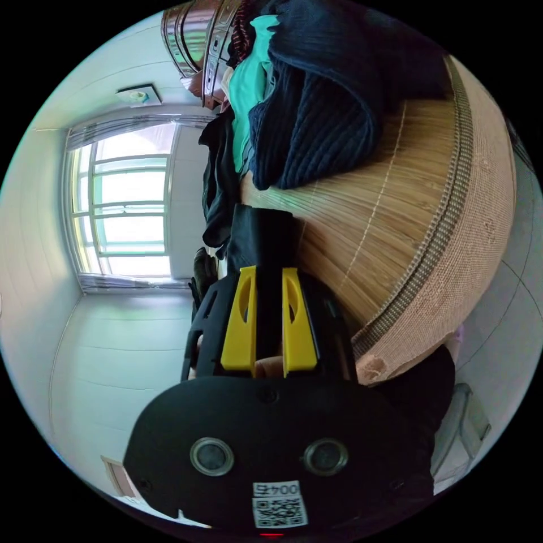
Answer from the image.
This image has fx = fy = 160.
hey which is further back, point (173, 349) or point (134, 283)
point (134, 283)
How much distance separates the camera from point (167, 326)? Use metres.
2.29 metres
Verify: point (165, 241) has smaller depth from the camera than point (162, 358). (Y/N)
N
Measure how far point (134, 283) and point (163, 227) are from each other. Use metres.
1.26 metres
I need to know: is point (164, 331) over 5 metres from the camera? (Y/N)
N
